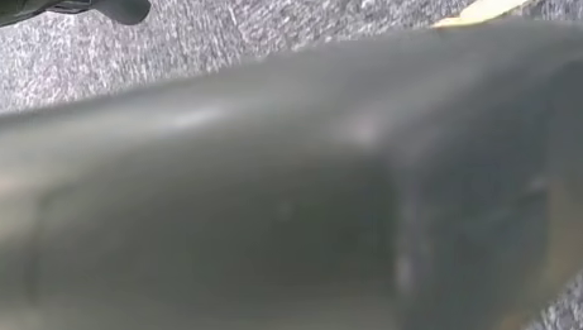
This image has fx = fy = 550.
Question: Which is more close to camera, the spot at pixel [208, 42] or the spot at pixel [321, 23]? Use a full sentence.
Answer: Looking at the spot at pixel [208, 42] and the spot at pixel [321, 23], what sits nearer the lens is the spot at pixel [321, 23].

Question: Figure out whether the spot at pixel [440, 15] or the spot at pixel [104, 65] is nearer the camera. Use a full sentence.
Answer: The spot at pixel [104, 65] and the spot at pixel [440, 15] differ in depth, and the closer of them is the spot at pixel [440, 15].

